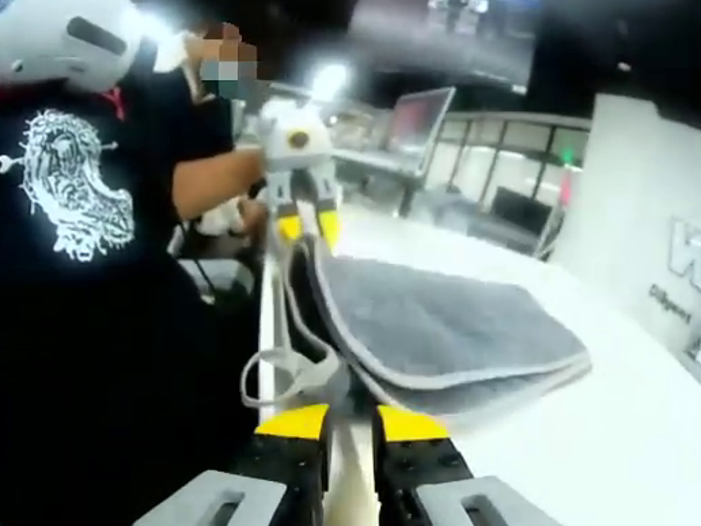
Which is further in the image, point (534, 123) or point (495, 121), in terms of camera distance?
point (495, 121)

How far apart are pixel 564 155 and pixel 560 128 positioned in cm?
42.4

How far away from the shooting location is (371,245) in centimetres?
43.9

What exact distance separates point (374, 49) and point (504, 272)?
0.757 metres

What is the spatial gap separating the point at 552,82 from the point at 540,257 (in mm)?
2245

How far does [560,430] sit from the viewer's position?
148 millimetres

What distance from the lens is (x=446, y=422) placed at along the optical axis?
0.469 feet

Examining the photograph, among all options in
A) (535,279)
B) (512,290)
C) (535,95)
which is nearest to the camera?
(512,290)

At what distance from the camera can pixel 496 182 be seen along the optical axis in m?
3.918

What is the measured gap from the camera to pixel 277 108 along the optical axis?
30.3 centimetres

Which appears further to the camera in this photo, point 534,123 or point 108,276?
point 534,123

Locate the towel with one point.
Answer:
(448, 325)

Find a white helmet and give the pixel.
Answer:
(61,26)

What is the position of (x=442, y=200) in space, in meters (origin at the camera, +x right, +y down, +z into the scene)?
(0.823, -0.566, 2.461)

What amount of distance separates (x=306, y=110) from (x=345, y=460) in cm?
33.8

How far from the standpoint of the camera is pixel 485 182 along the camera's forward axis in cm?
412.8

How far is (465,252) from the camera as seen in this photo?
2.034 ft

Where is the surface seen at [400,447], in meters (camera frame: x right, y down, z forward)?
(0.015, 0.056, 0.074)

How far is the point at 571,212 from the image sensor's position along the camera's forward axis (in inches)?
85.62
